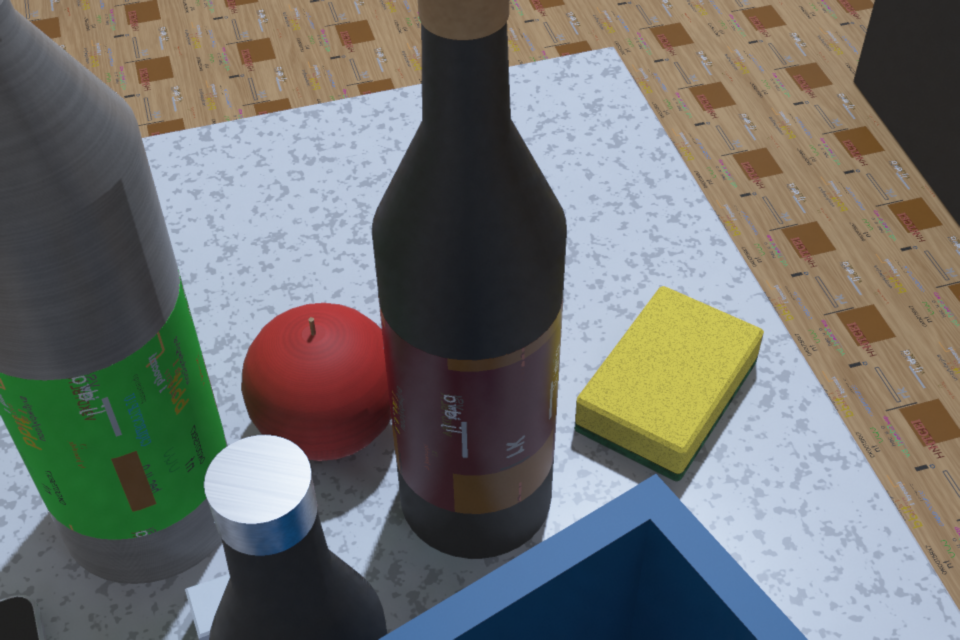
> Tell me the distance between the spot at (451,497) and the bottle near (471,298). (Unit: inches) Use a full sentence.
Measured in 3D, the distance from the spot at (451,497) to the bottle near (471,298) is 5.3 inches.
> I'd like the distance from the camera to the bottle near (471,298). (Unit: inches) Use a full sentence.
The distance between the camera and the bottle near (471,298) comes out to 18.1 inches.
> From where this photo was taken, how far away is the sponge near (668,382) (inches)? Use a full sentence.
Seen from the camera, the sponge near (668,382) lies at a depth of 24.9 inches.
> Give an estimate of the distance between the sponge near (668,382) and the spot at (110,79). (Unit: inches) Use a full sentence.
The actual distance between the sponge near (668,382) and the spot at (110,79) is close to 55.0 inches.
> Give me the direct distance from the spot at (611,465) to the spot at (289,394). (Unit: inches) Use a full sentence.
The real-world distance between the spot at (611,465) and the spot at (289,394) is approximately 6.6 inches.
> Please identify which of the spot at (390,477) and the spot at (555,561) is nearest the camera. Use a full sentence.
Comparing the spot at (390,477) with the spot at (555,561), the nearer to the camera is the spot at (555,561).
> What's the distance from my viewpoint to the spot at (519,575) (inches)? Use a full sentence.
The depth of the spot at (519,575) is 15.8 inches.
